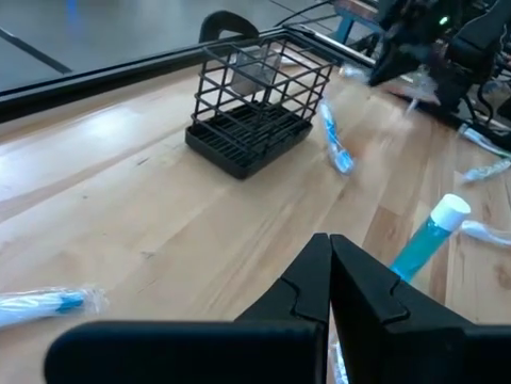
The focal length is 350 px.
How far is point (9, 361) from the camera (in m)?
0.161
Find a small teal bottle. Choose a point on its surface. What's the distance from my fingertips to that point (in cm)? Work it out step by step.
Where the fingertips would meet: at (328, 255), depth ≈ 11.0 cm
Small teal bottle: at (450, 211), depth ≈ 25.5 cm
Forward = object depth - fingertip depth = 25.5 - 11.0 = 14.5 cm
Right of the fingertips ≈ 10.5 cm
Down from the fingertips ≈ -0.7 cm
Distance = √(forward² + right² + down²) = √(14.5² + 10.5² + (-0.7)²) = 17.9 cm
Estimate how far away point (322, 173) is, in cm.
35.7
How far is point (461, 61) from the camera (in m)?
0.629
